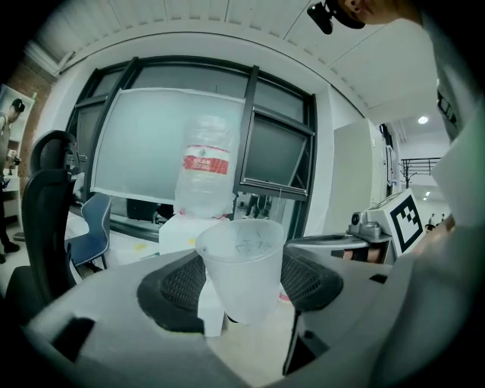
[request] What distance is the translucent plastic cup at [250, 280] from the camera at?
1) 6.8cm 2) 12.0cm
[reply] 1)
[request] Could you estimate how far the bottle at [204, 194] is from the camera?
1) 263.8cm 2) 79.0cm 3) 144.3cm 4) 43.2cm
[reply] 4)
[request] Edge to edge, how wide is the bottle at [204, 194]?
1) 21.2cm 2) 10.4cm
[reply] 1)
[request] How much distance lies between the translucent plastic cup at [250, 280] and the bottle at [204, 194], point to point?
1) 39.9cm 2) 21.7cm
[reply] 1)
